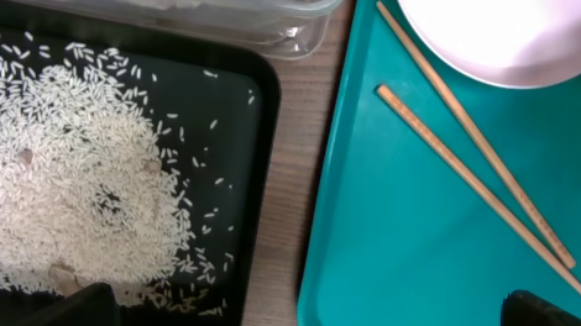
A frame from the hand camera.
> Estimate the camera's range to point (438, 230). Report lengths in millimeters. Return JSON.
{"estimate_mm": 288}
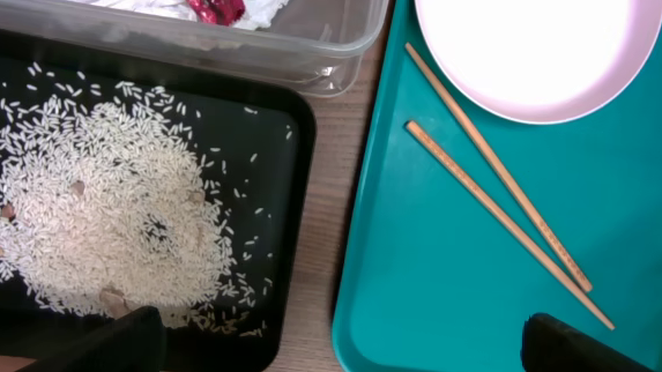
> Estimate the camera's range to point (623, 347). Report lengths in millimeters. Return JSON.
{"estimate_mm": 305}
